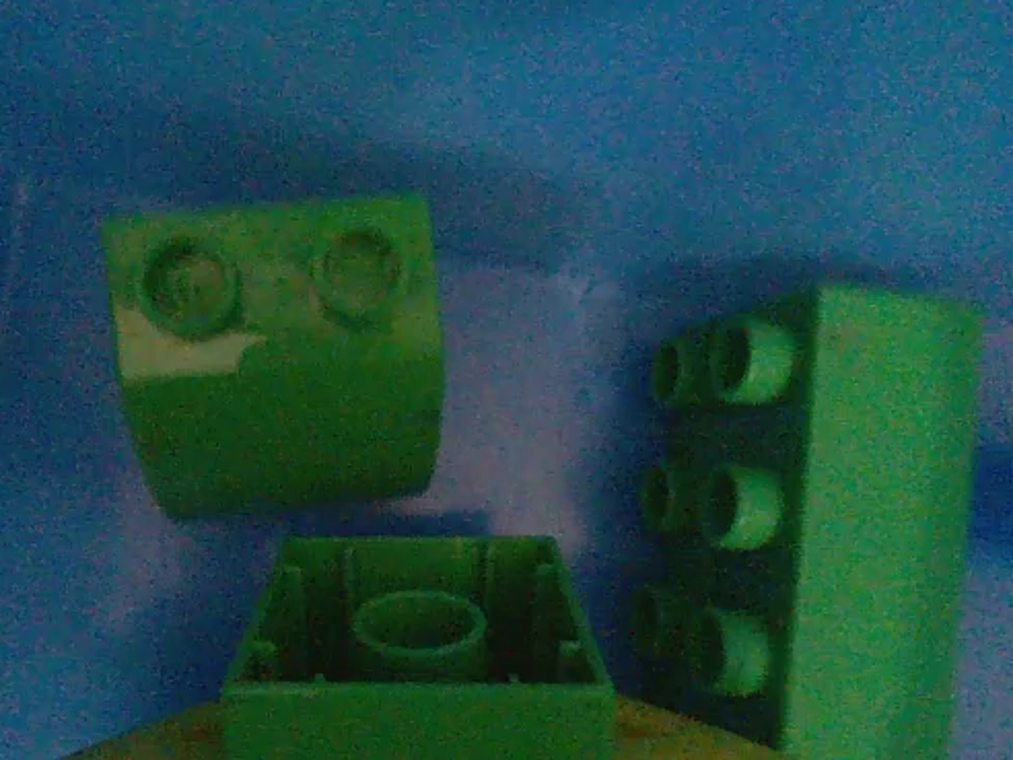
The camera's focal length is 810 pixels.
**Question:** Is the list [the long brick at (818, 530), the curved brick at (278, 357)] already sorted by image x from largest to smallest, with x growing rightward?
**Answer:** Yes

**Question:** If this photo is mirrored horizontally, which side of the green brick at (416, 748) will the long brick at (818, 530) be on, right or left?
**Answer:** Left

